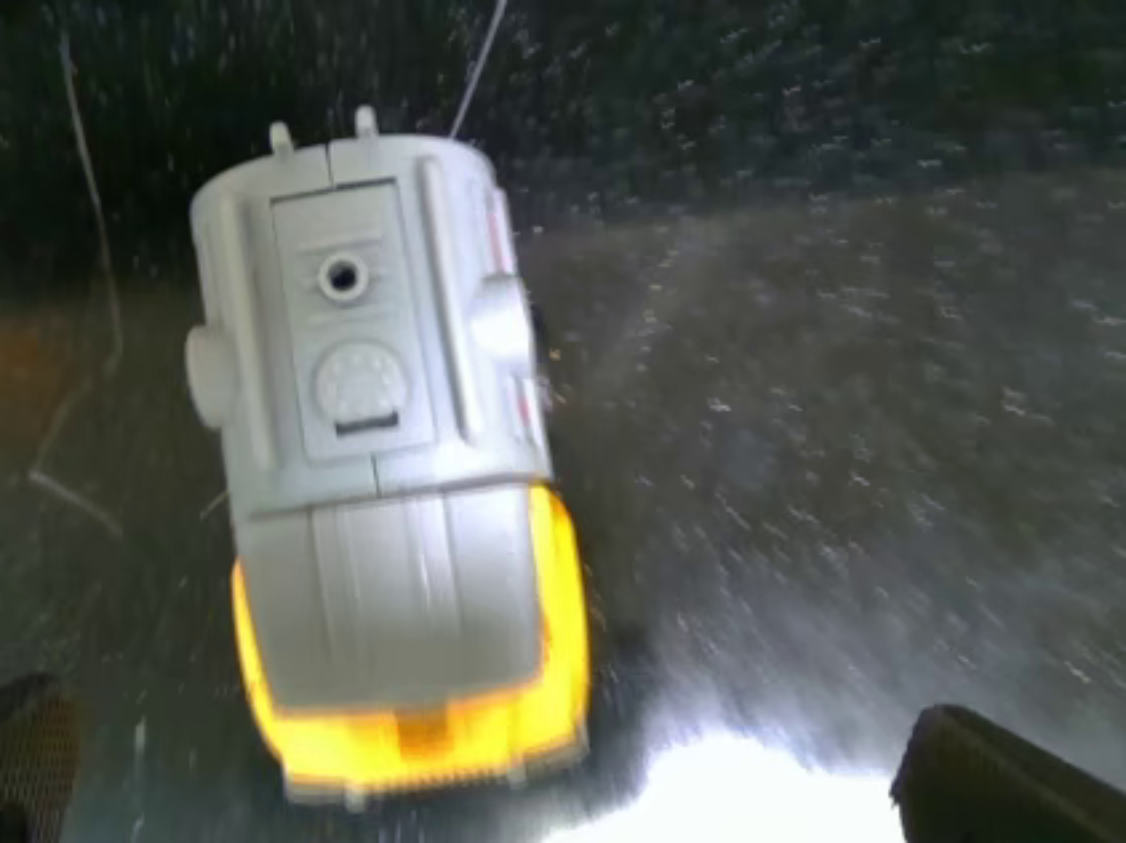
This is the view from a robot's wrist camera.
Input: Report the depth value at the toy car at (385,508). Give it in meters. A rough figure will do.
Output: 0.12 meters
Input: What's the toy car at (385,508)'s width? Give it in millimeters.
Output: 45 millimeters
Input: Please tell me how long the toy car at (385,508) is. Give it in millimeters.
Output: 97 millimeters
